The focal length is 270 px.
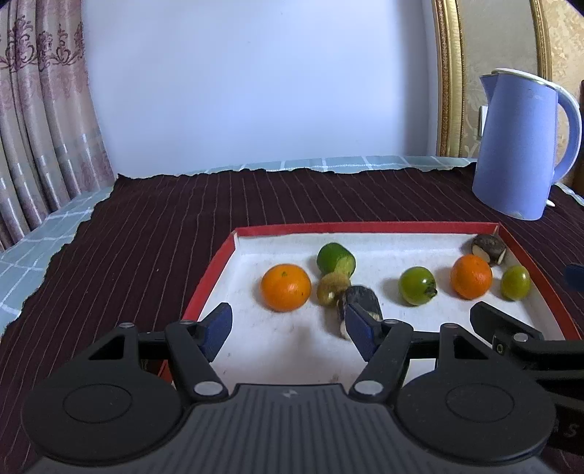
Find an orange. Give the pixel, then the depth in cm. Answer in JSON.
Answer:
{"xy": [285, 287], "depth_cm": 21.4}

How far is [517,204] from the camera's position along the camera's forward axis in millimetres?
308

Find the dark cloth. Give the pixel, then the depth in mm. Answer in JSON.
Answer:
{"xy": [164, 226], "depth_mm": 380}

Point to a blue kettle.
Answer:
[518,145]

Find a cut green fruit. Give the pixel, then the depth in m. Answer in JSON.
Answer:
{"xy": [336, 258], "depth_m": 0.239}

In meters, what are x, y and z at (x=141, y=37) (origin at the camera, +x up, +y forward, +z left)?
(0.694, 0.618, 0.499)

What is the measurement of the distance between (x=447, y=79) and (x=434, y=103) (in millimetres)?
92

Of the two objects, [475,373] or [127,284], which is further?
[127,284]

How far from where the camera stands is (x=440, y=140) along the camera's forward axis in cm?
60.8

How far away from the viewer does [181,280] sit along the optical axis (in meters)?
0.275

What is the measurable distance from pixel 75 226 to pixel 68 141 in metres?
0.609

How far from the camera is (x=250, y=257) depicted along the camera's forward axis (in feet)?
0.955

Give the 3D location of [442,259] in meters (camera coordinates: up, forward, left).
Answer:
(-0.017, 0.258, -0.161)

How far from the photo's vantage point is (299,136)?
0.780m

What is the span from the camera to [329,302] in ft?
0.720

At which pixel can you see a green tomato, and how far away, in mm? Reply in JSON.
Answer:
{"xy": [416, 286], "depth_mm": 204}

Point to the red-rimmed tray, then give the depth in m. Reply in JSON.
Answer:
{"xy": [365, 227], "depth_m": 0.270}

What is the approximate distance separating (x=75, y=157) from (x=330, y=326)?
111.8 centimetres

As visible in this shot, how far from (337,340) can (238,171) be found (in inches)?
16.65

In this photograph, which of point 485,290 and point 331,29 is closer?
point 485,290

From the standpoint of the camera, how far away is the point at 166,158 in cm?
87.6

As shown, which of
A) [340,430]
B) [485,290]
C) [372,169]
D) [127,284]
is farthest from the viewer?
[372,169]

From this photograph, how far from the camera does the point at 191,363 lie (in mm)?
71
